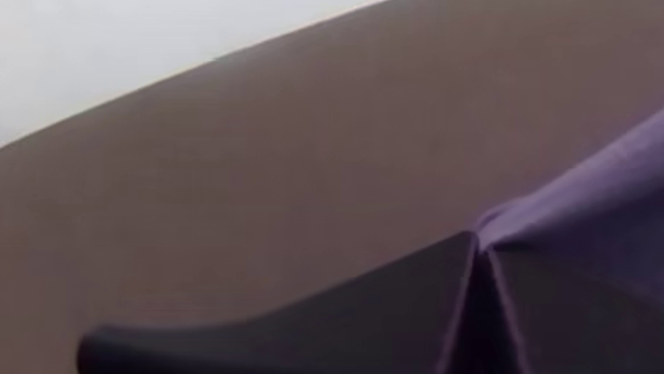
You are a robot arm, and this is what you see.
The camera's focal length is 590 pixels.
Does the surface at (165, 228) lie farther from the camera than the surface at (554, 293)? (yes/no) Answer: yes
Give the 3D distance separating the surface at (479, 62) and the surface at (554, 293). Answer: 4.2 inches
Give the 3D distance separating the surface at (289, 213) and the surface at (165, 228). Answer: 1.3 inches
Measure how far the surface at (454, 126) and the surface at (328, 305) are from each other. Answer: 3.8 inches
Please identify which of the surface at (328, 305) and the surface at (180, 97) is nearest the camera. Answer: the surface at (328, 305)
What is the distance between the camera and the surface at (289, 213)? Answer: 5.9 inches
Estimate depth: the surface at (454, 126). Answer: 6.1 inches
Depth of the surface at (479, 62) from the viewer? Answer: 6.3 inches
